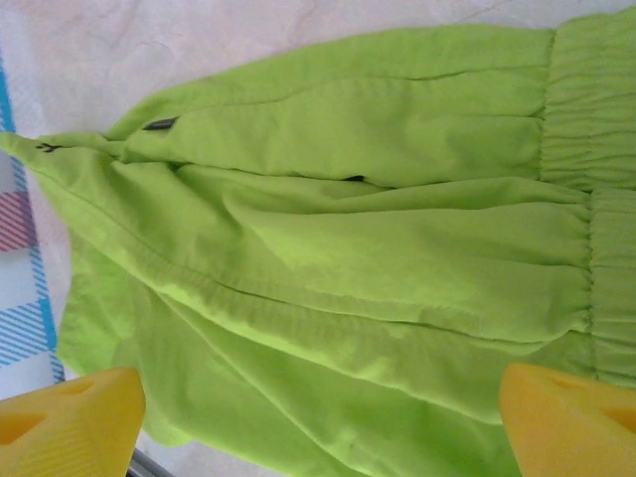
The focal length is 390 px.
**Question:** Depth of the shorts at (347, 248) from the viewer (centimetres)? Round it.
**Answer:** 17 cm

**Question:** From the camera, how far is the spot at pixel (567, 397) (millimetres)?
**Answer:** 72 mm

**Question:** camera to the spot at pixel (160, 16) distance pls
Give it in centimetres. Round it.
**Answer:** 29 cm

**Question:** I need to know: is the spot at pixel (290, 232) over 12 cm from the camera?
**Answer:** yep

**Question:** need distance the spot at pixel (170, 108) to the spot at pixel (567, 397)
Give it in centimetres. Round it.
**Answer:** 29 cm

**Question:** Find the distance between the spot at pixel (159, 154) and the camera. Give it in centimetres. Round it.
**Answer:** 29 cm

